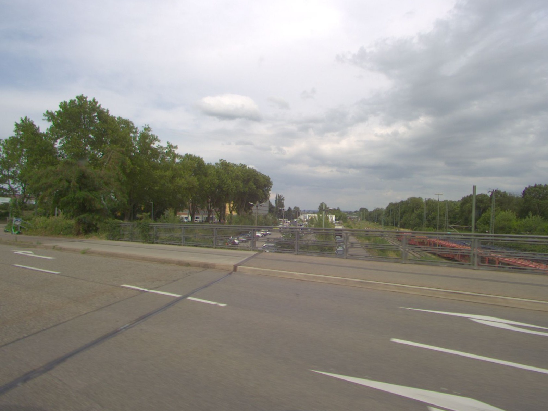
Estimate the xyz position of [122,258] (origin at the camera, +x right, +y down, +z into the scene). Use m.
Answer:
(-5.84, 1.97, 13.29)

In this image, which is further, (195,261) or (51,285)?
(195,261)

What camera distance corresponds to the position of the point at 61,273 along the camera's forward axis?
30.9ft

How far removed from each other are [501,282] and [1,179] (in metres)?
83.5

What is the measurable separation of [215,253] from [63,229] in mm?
18506

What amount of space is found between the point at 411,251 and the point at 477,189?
1867 inches

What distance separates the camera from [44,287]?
7.46m

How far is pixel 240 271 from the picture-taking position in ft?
33.1

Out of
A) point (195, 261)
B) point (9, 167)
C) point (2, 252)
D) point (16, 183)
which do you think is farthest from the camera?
point (16, 183)

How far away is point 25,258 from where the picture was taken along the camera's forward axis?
12654mm

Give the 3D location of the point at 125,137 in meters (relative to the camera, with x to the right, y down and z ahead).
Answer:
(-25.18, -11.07, 58.77)

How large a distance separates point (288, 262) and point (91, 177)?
17111 millimetres

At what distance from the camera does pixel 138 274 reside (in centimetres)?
954

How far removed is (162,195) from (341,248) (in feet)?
207

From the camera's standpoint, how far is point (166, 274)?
955 centimetres

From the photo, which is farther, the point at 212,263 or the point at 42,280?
the point at 212,263

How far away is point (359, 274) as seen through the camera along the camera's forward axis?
893 cm

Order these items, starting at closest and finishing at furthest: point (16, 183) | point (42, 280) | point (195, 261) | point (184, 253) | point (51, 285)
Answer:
point (51, 285) → point (42, 280) → point (195, 261) → point (184, 253) → point (16, 183)

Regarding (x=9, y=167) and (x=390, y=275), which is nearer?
(x=390, y=275)

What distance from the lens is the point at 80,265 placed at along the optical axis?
11165mm

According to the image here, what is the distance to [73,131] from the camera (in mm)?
55984

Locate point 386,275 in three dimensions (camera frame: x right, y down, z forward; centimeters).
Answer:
(298, 179, 874)

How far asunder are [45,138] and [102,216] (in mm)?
41090
